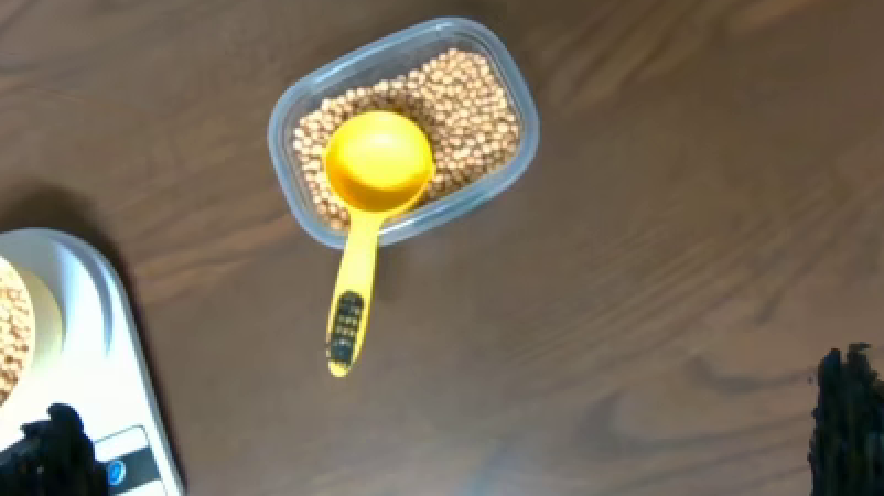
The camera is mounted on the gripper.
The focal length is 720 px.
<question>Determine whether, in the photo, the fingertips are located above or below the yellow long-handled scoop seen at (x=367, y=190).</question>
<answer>below</answer>
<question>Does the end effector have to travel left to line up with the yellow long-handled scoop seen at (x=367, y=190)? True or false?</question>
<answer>true</answer>
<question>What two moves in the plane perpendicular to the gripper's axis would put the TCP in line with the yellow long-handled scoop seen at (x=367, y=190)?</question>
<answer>left 4.1cm, down 10.8cm</answer>
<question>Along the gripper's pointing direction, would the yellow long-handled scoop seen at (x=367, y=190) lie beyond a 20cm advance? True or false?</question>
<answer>true</answer>
